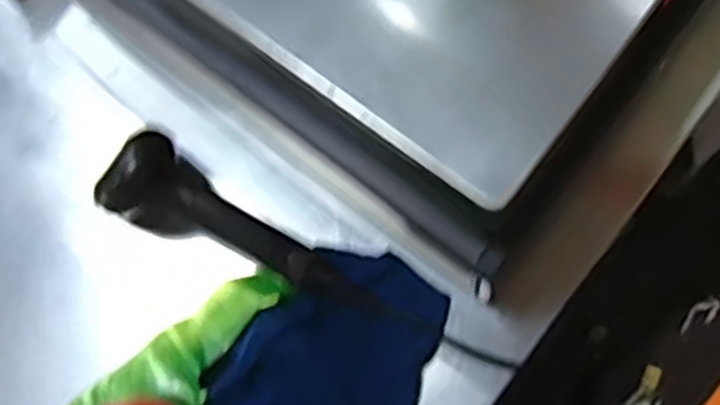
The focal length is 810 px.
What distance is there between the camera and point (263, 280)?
1.840 ft

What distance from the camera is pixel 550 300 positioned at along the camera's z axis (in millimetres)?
556

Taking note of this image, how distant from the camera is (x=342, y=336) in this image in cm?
56.2

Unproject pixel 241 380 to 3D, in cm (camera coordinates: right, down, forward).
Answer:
(-7.5, 11.5, 54.2)

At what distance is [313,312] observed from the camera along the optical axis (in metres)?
0.564

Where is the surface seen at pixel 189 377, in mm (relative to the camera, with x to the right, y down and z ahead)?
(-108, 113, 545)

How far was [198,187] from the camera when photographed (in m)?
0.548

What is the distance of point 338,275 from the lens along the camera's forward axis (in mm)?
570

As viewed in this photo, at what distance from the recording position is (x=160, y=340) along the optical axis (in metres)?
0.551

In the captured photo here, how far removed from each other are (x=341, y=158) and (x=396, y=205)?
0.142ft

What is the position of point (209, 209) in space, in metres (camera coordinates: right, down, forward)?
(-0.096, 0.004, 0.544)

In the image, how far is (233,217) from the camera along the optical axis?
0.560 m

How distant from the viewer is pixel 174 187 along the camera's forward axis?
0.536 metres
